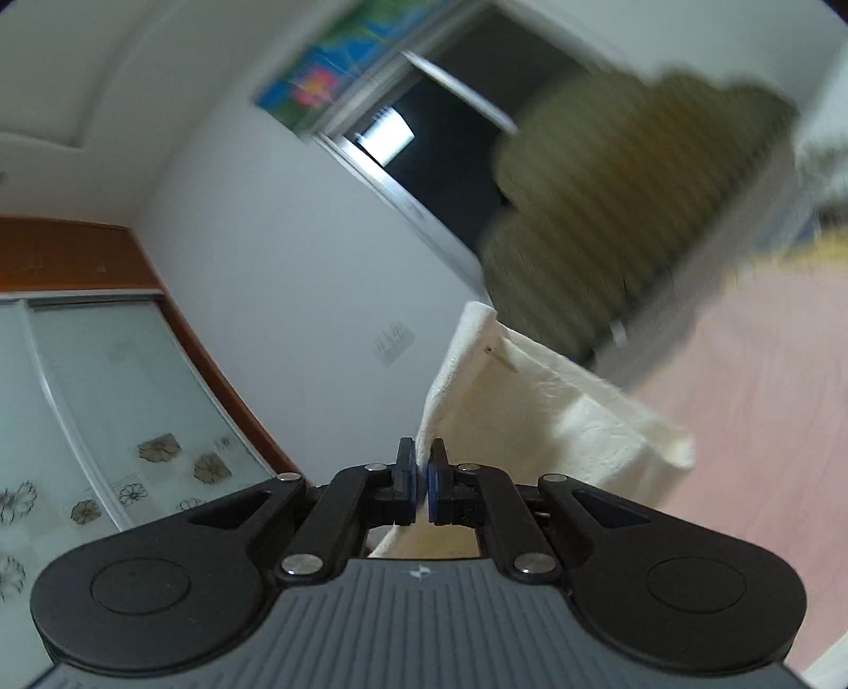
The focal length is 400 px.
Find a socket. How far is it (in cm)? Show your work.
Location: (395, 342)
Endpoints: (378, 356), (407, 327)
Size in the image = √((407 - 378)² + (356 - 327)²) = 41 px
Physical size ≈ 16.2 cm
Depth = focal length · physical size / size in the image = 400 · 16.2 / 41 = 158.0 cm
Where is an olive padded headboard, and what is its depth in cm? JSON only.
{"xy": [626, 212], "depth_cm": 107.8}
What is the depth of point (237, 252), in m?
1.650
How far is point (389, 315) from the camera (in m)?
1.490
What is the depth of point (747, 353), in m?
0.371
